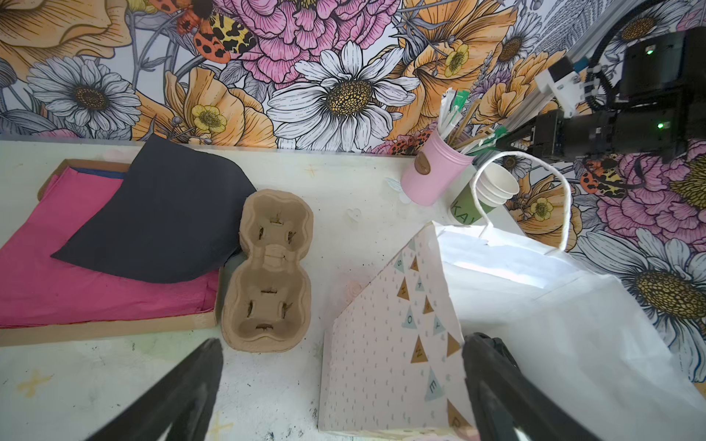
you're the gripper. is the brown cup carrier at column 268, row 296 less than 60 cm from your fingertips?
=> yes
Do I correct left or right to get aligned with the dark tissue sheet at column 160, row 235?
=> left
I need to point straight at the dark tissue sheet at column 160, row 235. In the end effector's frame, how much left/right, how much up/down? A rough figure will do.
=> left by 9 in, down by 3 in
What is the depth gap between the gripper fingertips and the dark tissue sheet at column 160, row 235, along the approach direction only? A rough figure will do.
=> 9 in
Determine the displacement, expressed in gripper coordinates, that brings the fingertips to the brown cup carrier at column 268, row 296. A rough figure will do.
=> left by 4 in, down by 7 in, forward by 8 in
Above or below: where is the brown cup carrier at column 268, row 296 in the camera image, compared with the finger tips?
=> above
